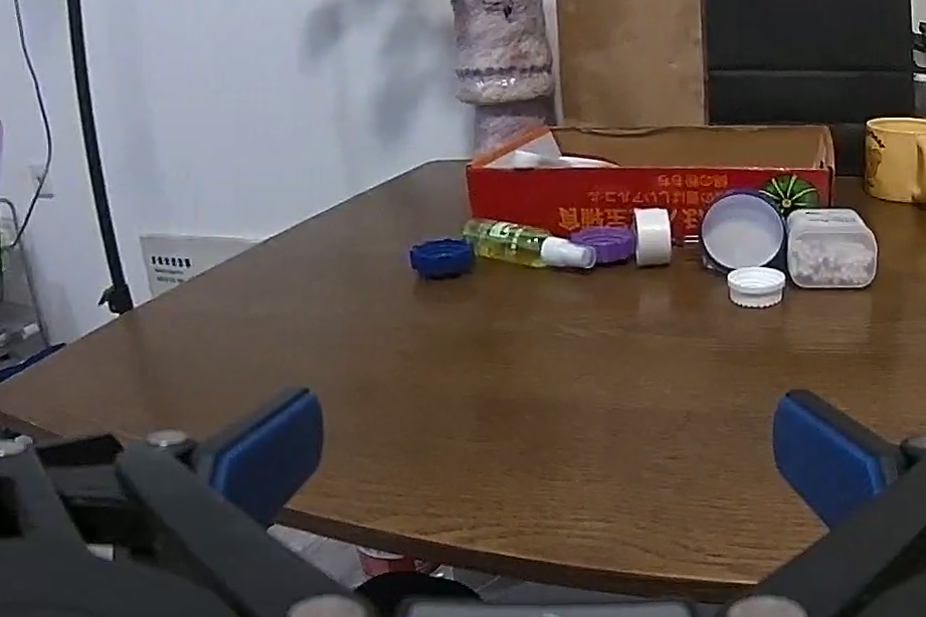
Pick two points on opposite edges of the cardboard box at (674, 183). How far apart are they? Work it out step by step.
Real size ≈ 32.7 cm
Edges: (468, 186), (830, 182)
Size in pixels = √((830 - 468)² + (186 - 182)²) = 362 px
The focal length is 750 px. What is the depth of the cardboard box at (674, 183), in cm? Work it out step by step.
Depth = focal length × real size / size in pixels = 750 × 32.7 / 362 = 67.7 cm
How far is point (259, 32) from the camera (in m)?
1.23
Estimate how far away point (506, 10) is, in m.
0.95
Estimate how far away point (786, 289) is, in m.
0.53
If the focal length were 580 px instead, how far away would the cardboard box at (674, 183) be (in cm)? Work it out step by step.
Depth = focal length × real size / size in pixels = 580 × 32.7 / 362 = 52.4 cm
